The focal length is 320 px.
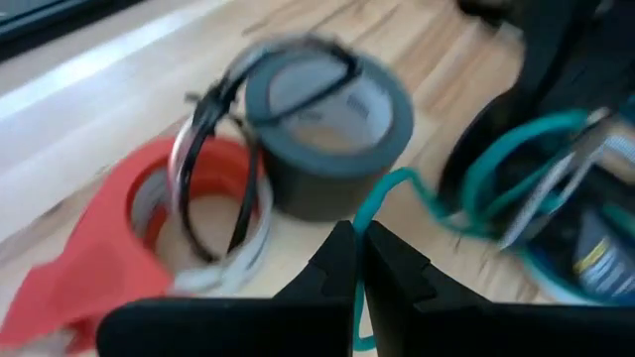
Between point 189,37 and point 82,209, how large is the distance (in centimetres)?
19.1

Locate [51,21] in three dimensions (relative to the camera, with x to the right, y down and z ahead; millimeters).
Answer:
(-235, -140, 278)

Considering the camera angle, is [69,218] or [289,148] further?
[69,218]

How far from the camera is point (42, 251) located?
199 millimetres

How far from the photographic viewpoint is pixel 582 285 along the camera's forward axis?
0.23m

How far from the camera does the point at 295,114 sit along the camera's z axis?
0.19 m

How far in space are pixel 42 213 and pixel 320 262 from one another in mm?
229

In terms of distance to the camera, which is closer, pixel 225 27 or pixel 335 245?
pixel 335 245

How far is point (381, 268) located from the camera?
74 mm

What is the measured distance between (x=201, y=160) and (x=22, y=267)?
0.13m

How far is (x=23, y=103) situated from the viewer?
248mm

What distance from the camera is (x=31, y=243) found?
200 millimetres

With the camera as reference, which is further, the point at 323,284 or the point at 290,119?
the point at 290,119

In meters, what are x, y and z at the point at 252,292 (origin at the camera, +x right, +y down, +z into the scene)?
(-0.044, 0.071, 0.206)

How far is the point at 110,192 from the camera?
0.16m

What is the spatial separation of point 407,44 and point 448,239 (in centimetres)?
23.2

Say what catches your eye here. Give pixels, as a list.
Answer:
- teal cord (382, 190)

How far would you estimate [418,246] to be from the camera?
239mm
